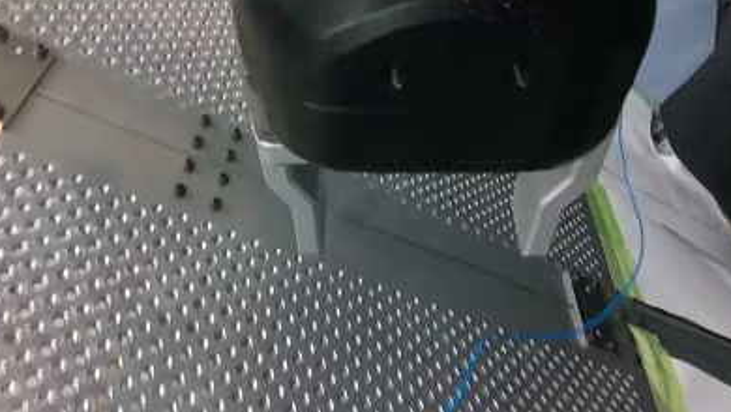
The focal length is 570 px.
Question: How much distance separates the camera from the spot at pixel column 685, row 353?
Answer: The spot at pixel column 685, row 353 sits about 28.0 inches away.

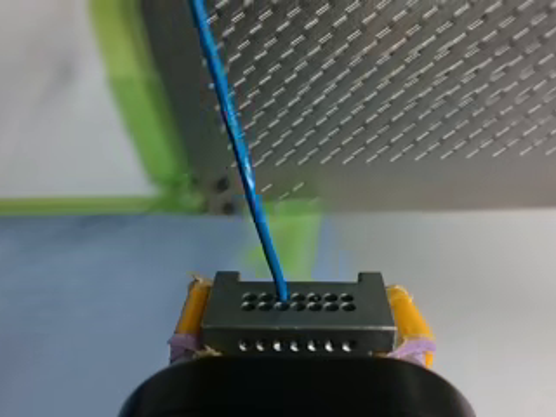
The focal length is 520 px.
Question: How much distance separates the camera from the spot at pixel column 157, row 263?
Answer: The spot at pixel column 157, row 263 sits about 26.1 inches away.

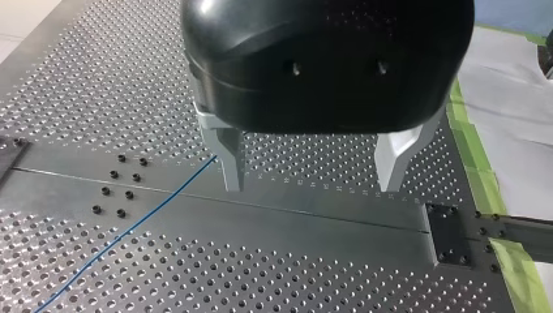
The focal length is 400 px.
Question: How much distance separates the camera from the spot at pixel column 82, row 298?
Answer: The spot at pixel column 82, row 298 sits about 16.9 inches away.

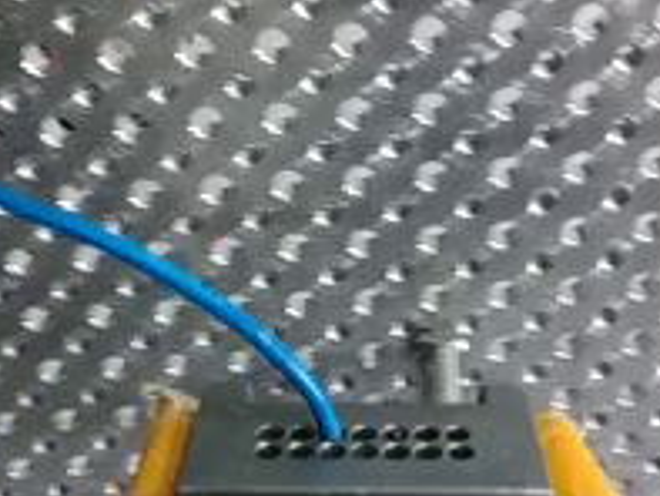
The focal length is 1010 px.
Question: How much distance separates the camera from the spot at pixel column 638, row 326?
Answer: The spot at pixel column 638, row 326 sits about 11.7 inches away.

